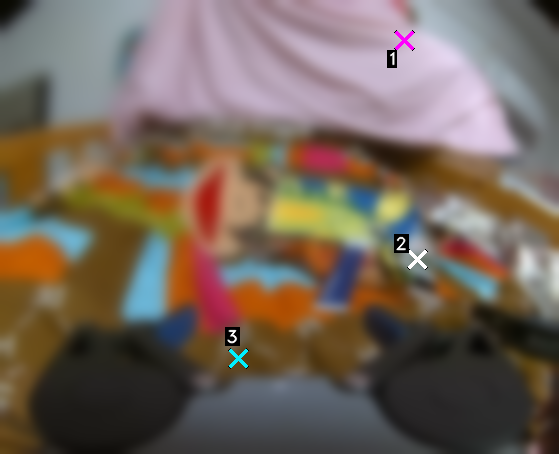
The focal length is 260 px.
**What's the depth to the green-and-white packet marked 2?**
35.2 cm

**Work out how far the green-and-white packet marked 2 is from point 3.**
29.3 cm

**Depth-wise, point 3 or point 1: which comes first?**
point 3

